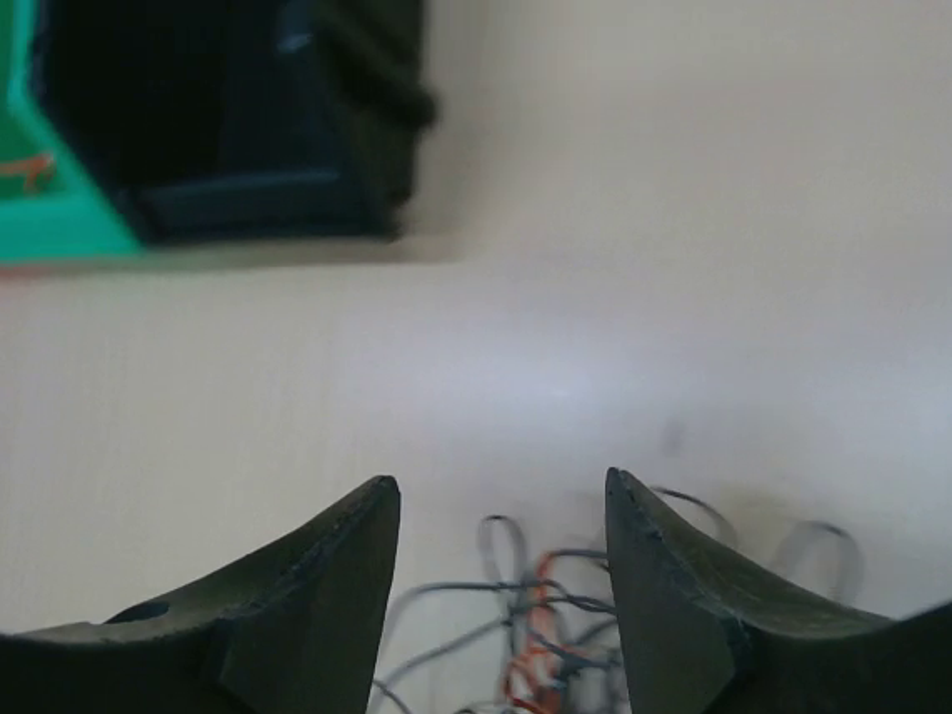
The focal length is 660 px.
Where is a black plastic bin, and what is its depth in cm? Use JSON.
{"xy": [222, 117], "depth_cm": 28.6}
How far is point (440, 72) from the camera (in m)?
0.25
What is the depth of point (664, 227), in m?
0.21
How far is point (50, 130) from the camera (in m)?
0.23
